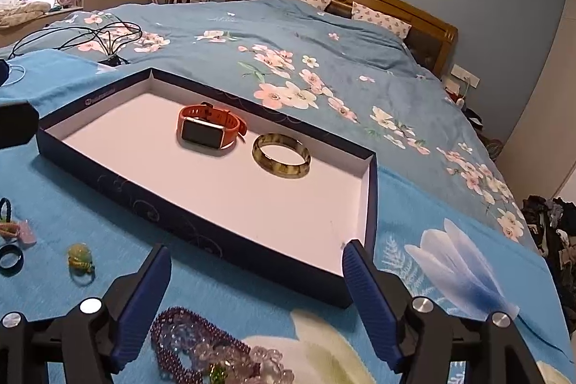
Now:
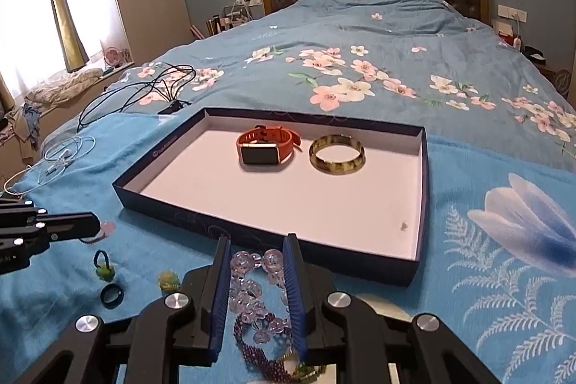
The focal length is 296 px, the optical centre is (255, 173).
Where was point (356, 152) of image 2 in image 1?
[301, 158]
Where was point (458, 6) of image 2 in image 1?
[416, 52]
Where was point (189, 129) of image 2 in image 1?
[129, 86]
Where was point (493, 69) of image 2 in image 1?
[434, 120]
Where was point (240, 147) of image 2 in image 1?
[183, 119]
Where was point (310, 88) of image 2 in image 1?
[256, 82]
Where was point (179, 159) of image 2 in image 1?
[111, 115]
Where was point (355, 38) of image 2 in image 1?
[309, 50]
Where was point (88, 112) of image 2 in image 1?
[24, 44]
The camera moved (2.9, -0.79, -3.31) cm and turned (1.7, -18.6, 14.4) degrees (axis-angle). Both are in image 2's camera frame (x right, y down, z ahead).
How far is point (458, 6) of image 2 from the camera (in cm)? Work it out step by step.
Match in image 1: (416, 52)
Lens distortion: too large to triangulate
Depth by eye ≈ 139.8 cm
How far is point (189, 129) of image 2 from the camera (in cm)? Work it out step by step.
Match in image 1: (129, 86)
Lens distortion: too large to triangulate
Depth by eye ≈ 39.6 cm
